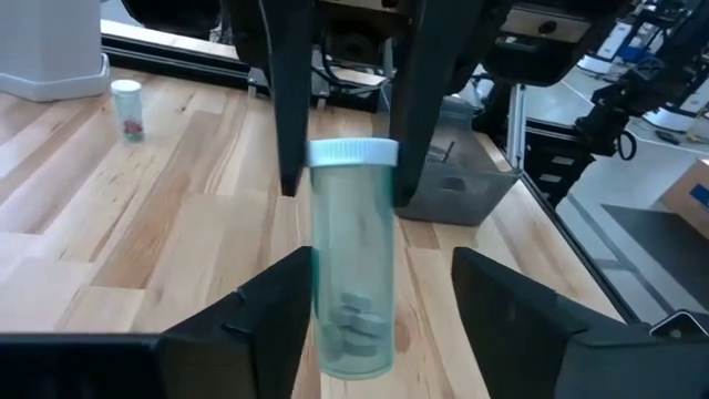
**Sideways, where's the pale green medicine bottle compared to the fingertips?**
Left: 1.2 cm

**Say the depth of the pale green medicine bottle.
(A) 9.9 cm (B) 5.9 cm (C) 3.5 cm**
A

